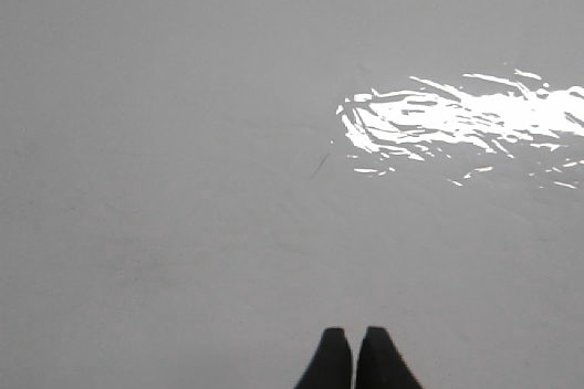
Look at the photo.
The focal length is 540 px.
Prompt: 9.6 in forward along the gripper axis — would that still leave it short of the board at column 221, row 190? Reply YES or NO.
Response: NO

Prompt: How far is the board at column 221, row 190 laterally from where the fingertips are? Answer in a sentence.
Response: To line the gripper up with the board at column 221, row 190, it needs to move 0.064 m to the left.

